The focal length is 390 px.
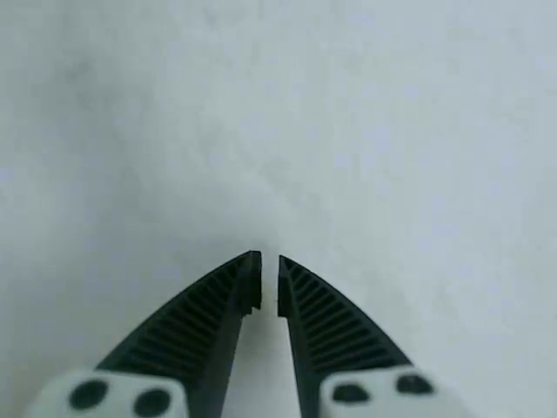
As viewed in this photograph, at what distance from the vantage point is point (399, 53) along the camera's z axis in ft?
0.469

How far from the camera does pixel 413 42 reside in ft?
0.468

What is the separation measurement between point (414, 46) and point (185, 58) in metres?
0.085

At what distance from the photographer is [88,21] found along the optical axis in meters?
0.154

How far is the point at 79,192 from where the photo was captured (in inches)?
5.85

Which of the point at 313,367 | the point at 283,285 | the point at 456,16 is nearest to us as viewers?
the point at 313,367

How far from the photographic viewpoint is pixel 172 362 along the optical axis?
0.284 ft

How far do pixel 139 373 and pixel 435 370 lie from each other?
97 mm

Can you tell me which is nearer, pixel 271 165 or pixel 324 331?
pixel 324 331

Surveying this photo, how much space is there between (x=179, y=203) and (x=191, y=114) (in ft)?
0.110

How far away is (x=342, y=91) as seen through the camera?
143 millimetres

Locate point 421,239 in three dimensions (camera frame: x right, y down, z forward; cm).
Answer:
(4.7, 1.1, 13.7)

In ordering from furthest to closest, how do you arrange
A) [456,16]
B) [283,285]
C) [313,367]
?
[456,16], [283,285], [313,367]

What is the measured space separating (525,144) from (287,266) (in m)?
0.092

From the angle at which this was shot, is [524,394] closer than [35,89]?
Yes

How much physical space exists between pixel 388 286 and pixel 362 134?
0.180 feet

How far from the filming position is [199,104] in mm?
148

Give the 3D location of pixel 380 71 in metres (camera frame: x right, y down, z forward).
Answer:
(0.034, -0.050, 0.143)

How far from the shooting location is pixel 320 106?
14.4cm

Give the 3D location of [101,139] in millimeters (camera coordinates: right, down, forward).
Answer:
(-70, -26, 150)

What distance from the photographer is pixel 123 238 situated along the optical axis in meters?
0.146

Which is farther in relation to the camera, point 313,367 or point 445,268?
point 445,268

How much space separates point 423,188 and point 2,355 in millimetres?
166
